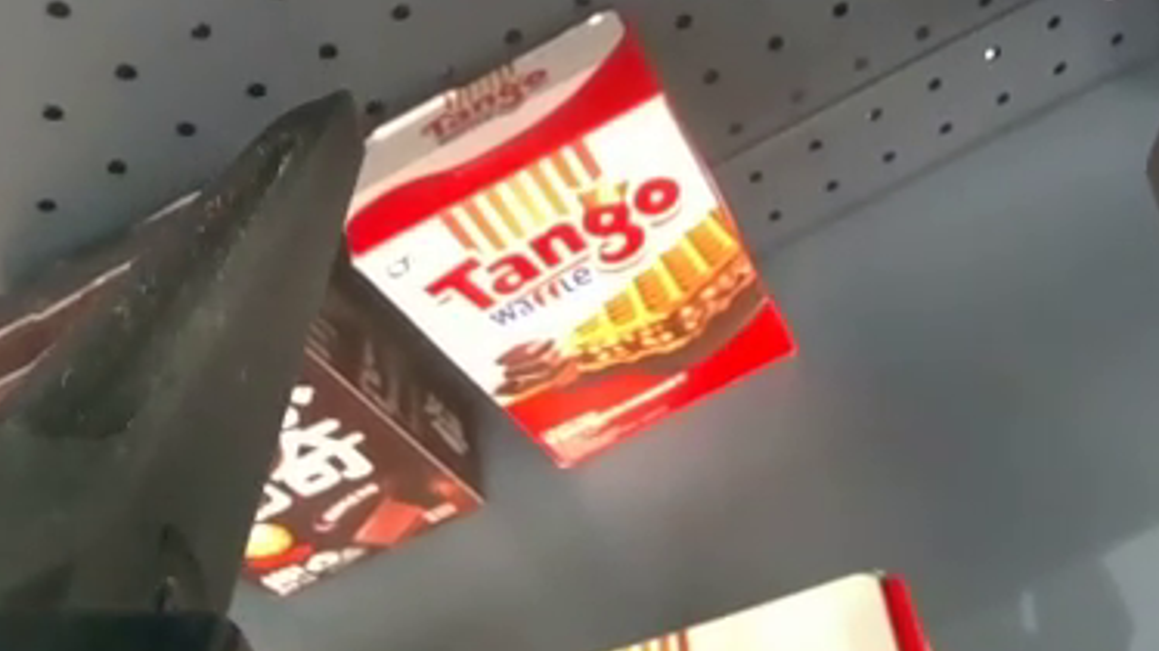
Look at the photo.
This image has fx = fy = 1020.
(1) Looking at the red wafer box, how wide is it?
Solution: 9.9 cm
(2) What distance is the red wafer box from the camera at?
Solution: 30.7 cm
